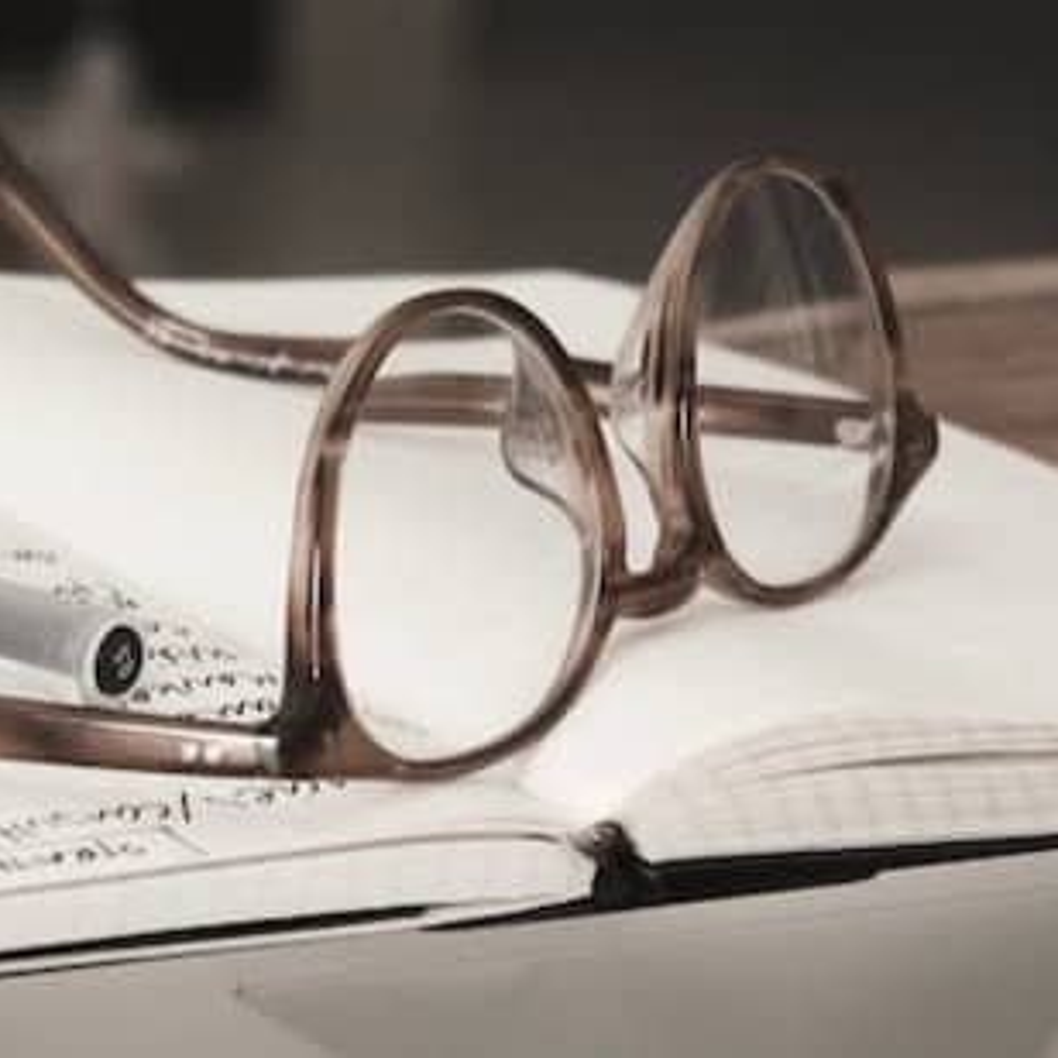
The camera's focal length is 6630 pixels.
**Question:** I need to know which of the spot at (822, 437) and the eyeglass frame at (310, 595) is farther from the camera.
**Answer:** The spot at (822, 437).

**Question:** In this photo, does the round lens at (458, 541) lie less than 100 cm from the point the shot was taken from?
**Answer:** Yep.

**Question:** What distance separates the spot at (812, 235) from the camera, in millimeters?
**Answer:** 787 mm.

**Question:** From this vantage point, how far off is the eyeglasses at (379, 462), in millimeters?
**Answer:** 760 mm.

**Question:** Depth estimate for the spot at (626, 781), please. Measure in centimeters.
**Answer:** 67 cm.

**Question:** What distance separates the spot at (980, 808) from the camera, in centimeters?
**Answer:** 68 cm.

